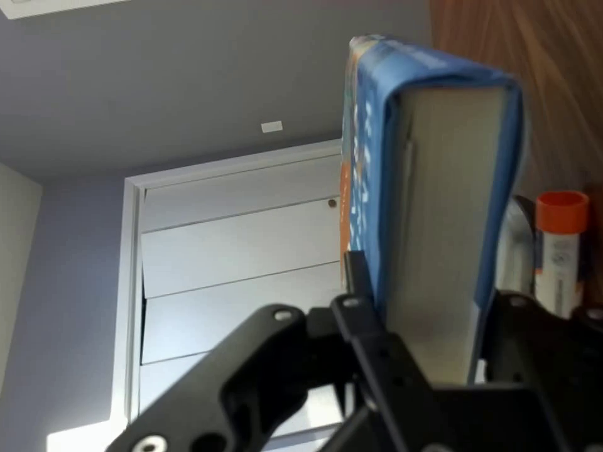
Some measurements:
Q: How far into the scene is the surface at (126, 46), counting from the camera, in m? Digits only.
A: 2.474
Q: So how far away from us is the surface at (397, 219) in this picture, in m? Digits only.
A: 0.120
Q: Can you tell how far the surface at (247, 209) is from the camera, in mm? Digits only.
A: 3144
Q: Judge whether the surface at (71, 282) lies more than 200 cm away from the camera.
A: yes
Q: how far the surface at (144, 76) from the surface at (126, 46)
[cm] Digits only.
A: 21.5
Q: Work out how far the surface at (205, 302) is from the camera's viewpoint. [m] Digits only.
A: 2.763
